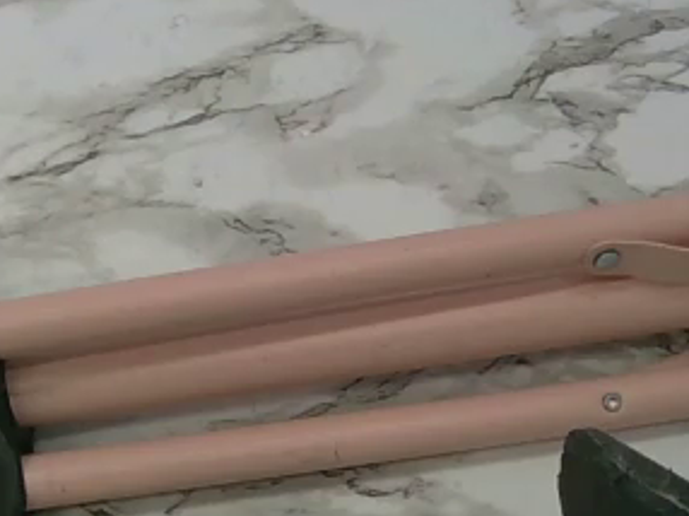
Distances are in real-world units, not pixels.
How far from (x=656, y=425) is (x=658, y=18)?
0.571ft

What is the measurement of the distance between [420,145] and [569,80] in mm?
61

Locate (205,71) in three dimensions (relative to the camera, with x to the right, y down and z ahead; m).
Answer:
(-0.049, -0.065, 0.338)

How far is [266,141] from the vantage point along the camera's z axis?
1.034 ft

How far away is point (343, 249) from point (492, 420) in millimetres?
57

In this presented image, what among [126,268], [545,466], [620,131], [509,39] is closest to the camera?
[545,466]

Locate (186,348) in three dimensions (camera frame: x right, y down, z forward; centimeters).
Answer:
(-3.7, 2.1, 22.1)

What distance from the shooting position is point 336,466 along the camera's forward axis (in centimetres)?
23.0

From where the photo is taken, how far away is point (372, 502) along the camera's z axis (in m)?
0.232

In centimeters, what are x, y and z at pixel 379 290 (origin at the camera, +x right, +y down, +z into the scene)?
(0.8, 0.8, 22.0)

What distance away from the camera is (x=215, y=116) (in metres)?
0.323

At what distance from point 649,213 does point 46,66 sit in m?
0.220

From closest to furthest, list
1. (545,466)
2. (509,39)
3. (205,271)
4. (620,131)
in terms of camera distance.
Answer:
1. (205,271)
2. (545,466)
3. (620,131)
4. (509,39)

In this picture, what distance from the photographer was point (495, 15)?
1.170ft

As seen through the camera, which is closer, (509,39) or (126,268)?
(126,268)

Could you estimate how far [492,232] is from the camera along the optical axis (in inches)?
8.73

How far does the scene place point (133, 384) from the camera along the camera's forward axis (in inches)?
8.74

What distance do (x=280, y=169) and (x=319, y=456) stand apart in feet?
0.364

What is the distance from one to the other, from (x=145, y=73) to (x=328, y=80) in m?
0.065

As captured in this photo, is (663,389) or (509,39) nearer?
(663,389)

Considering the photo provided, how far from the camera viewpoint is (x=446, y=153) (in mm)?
311

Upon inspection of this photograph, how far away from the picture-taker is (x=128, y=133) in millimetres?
319

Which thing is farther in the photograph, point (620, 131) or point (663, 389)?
point (620, 131)
